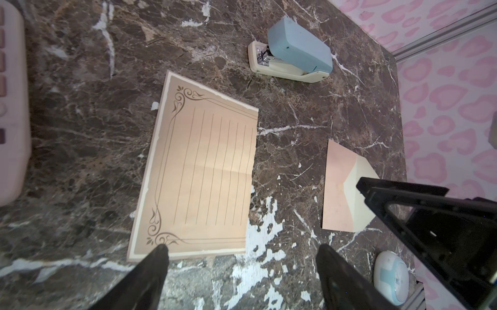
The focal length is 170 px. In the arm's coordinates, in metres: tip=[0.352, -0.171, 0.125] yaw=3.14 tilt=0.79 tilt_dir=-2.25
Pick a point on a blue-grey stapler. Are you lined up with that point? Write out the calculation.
Blue-grey stapler: at (297, 58)
Spot straight below the gripper: (183, 216)
Offset right in the image ≈ 0.136 m
Offset up in the image ≈ 0.193 m
Image right, in the arm's axes = (cos(yaw), sin(yaw)) = (cos(3.14), sin(3.14)) = (-1.000, 0.002)
Image up, in the arm's axes = (-sin(yaw), cos(yaw)) = (-0.002, -1.000)
Move = offset right × image right + offset up × image up = 0.136 × (-1.000, 0.002) + 0.193 × (-0.002, -1.000) = (-0.136, -0.193) m
Goal = tip + move = (0.352, -0.171) + (-0.136, -0.193) = (0.216, -0.364) m
Distance to move = √((-0.136)² + (-0.193)²) = 0.236 m
Lined up (within 0.02 m)? 0.236 ≥ 0.02, so no
